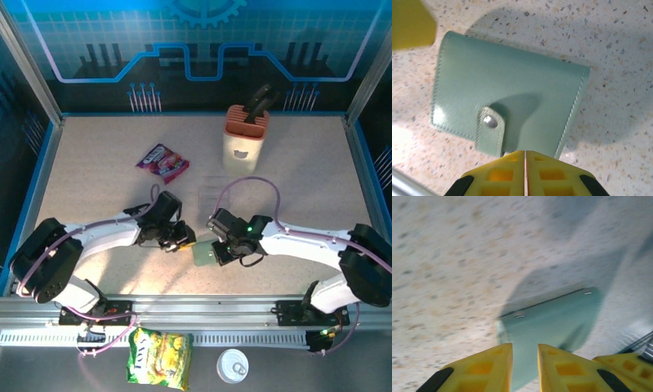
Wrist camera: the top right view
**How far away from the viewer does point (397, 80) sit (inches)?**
5.7 inches from the camera.

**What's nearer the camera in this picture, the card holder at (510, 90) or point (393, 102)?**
The card holder at (510, 90) is closest.

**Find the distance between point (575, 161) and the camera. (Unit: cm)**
Looks like 12.9 centimeters.

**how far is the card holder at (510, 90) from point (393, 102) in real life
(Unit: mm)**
approx 124 millimeters

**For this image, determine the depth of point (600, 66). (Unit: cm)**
Looks like 11.3 centimeters.

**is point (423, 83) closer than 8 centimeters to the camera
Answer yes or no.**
no

